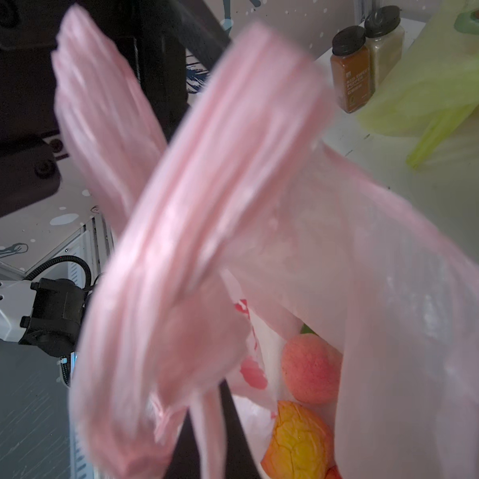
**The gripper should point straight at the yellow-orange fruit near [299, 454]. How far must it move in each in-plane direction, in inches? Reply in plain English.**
3 inches right and 6 inches down, then it's aligned.

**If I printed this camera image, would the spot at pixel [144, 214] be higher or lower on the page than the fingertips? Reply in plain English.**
The spot at pixel [144, 214] is higher in the camera image.

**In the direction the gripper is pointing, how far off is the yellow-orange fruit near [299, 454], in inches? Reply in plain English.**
2 inches more.

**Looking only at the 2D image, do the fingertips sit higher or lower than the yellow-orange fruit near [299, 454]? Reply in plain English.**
The fingertips are higher in the 2D image.

